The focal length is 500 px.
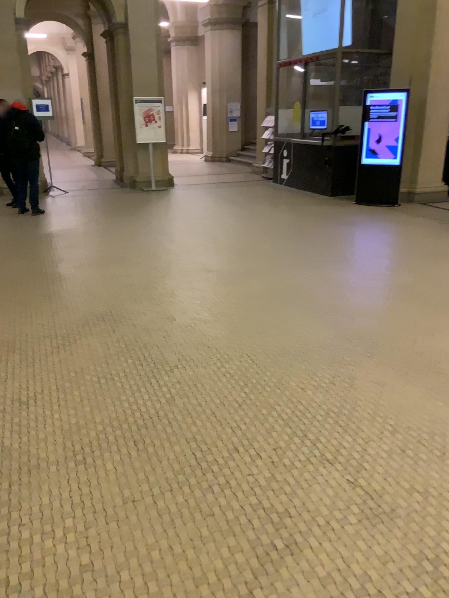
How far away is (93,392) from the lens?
2803 millimetres

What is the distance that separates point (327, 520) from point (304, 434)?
1.78ft

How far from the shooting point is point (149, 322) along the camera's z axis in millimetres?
3752

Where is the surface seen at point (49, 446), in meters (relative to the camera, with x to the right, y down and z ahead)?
(-0.83, 0.73, 2.35)

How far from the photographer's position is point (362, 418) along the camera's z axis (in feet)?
8.33

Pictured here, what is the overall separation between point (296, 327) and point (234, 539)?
2.01 metres

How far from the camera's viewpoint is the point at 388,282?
4570mm

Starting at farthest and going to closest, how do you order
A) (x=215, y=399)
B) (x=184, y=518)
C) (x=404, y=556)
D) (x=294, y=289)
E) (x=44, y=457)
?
1. (x=294, y=289)
2. (x=215, y=399)
3. (x=44, y=457)
4. (x=184, y=518)
5. (x=404, y=556)

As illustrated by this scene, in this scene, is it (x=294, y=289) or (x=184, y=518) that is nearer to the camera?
(x=184, y=518)

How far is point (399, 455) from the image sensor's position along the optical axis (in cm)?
226

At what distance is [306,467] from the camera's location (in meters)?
2.19

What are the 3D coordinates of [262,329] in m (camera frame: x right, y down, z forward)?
(0.28, 0.27, 3.62)

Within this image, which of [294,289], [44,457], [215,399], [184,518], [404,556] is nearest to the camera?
[404,556]

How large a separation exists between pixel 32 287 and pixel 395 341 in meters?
3.16

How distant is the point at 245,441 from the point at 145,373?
0.88 m

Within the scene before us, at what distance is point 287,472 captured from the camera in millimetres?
2168

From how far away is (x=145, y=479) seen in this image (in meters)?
2.13

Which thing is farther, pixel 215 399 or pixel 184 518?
pixel 215 399

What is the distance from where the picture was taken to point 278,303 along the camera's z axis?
13.5ft

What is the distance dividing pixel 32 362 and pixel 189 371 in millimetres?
1019

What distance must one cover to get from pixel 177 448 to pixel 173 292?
219 centimetres

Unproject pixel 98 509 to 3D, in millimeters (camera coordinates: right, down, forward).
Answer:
(-497, 860, 1967)
